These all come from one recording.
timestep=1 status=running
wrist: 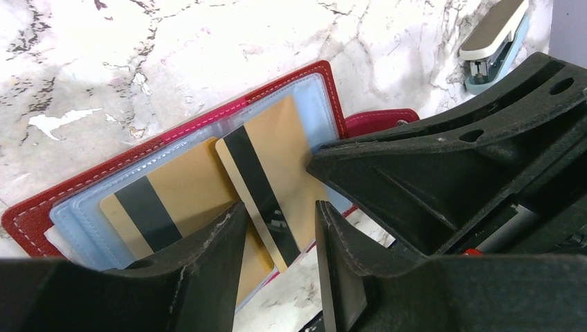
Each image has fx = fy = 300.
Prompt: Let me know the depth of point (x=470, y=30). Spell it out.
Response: eleven inches

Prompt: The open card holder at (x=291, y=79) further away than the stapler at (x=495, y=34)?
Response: no

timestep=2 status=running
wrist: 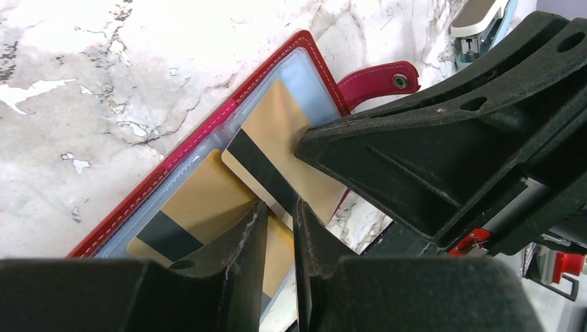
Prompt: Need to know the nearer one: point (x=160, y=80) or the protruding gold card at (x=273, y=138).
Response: point (x=160, y=80)

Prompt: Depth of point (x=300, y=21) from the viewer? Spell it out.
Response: six inches

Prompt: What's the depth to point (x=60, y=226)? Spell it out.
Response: four inches

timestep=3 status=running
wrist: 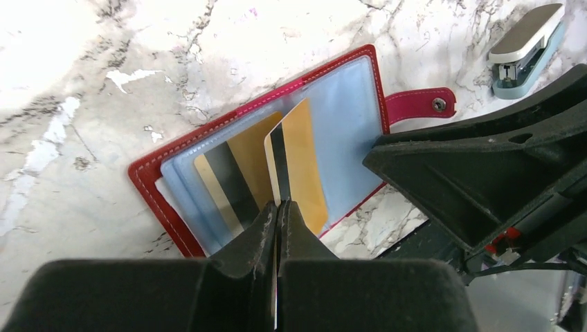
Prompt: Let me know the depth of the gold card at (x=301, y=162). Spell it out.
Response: six inches

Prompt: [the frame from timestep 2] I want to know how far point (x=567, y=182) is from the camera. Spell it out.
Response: four inches

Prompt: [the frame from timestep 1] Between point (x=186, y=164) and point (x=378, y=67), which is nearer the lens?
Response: point (x=186, y=164)

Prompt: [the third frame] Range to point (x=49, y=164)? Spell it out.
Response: five inches

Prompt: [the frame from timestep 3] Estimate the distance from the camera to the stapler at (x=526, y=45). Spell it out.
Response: eleven inches

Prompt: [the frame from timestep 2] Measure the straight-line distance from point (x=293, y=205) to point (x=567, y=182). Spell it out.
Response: five inches

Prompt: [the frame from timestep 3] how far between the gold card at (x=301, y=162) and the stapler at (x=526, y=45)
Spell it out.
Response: ten inches

